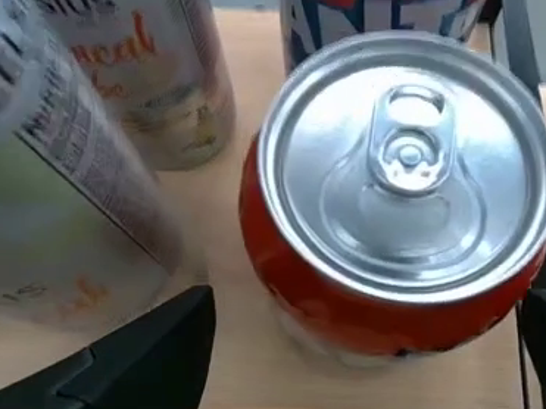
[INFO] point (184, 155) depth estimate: 21.4 centimeters.
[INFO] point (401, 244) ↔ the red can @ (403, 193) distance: 1.0 centimeters.
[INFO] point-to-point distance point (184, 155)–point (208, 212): 2.7 centimeters.
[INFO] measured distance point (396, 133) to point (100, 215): 6.4 centimeters.
